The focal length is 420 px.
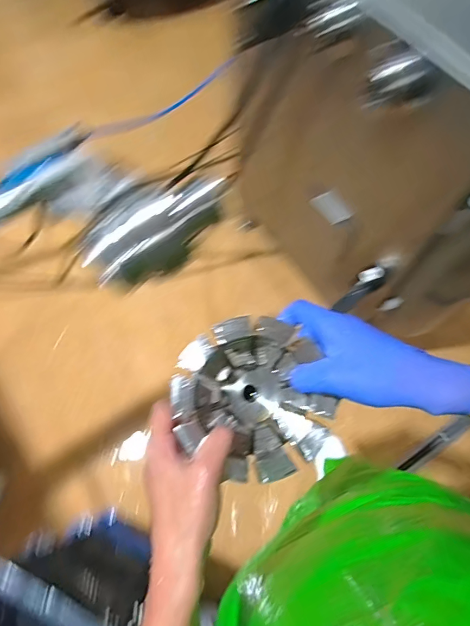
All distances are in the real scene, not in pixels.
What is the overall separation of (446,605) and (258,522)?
3.936ft

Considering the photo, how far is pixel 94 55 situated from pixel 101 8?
0.19 metres

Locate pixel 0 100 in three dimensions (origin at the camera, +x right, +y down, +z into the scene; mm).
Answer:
(-1017, -923, 1799)

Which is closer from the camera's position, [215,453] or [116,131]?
[215,453]

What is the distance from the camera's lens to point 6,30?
1850 mm

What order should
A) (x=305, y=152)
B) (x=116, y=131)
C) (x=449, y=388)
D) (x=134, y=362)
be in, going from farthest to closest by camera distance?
(x=134, y=362), (x=305, y=152), (x=116, y=131), (x=449, y=388)

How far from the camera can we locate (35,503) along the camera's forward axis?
4.431 ft

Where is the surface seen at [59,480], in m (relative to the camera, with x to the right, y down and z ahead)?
(-0.600, 0.574, 1.418)

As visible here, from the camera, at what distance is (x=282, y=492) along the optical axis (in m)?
1.35

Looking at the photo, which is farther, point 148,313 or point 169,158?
point 148,313

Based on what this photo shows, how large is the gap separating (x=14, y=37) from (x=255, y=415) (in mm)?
2241

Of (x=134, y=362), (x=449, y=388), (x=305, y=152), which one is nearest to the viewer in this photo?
(x=449, y=388)

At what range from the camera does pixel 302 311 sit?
14.50 inches

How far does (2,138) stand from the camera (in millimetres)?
1575

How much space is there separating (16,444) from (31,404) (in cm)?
13.6

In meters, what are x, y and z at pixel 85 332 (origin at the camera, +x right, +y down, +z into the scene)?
(-0.563, 0.073, 1.565)

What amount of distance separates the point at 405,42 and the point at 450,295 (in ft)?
3.59

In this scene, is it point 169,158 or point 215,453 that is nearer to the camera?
point 215,453

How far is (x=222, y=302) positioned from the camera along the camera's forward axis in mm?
1683

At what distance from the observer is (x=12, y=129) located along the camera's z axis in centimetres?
162.8

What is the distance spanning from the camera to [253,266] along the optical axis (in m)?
1.67

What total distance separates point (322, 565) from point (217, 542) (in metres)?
1.05

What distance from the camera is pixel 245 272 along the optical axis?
167.8 centimetres
